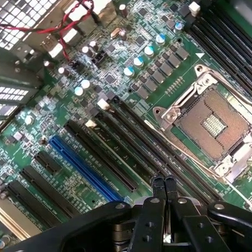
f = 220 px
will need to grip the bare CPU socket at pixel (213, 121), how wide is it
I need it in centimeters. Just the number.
5.8
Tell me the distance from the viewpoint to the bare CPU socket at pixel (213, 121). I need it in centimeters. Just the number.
20.5
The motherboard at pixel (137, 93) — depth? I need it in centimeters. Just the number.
20.5
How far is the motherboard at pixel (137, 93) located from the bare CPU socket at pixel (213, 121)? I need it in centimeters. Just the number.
7.7
